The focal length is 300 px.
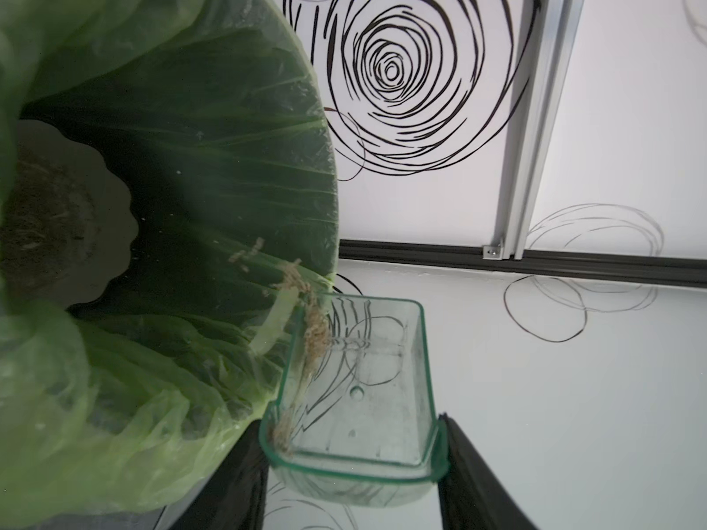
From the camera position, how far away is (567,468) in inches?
14.15

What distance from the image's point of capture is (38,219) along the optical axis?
0.239 metres

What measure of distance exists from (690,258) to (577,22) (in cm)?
40.0

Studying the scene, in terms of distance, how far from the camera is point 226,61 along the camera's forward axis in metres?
0.169

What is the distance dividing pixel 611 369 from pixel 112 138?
62.5cm

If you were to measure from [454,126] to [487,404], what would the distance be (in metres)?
0.368

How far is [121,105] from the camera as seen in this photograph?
0.214 metres

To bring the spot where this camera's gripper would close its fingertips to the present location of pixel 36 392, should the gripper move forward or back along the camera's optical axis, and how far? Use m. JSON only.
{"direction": "back", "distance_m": 0.021}

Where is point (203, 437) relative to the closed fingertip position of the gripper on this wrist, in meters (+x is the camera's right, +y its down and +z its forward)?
(-0.062, 0.016, 0.027)

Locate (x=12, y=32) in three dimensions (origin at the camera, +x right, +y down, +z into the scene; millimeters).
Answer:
(-77, -49, 66)

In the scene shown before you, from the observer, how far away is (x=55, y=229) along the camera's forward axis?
24.9 cm

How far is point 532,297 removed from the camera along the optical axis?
0.506 m

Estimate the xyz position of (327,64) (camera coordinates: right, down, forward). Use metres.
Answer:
(-0.036, -0.257, 0.405)

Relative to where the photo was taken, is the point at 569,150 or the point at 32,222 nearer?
the point at 32,222

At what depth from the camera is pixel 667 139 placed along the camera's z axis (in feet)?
1.159

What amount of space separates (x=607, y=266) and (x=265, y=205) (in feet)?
1.778

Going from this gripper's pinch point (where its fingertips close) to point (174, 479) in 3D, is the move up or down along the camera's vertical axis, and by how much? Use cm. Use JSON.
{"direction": "down", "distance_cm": 2.8}

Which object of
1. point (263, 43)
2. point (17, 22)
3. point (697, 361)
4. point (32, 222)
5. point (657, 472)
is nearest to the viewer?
point (17, 22)

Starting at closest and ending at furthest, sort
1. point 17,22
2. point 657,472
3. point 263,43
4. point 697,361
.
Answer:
1. point 17,22
2. point 263,43
3. point 657,472
4. point 697,361

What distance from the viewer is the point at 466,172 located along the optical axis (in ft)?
1.505

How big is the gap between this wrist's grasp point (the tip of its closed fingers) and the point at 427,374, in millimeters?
33

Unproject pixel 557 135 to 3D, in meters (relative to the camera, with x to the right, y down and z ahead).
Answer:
(0.262, -0.156, 0.382)

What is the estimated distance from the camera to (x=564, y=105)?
356mm

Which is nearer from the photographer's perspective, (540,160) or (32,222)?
(32,222)

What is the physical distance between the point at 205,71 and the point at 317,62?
0.274 m
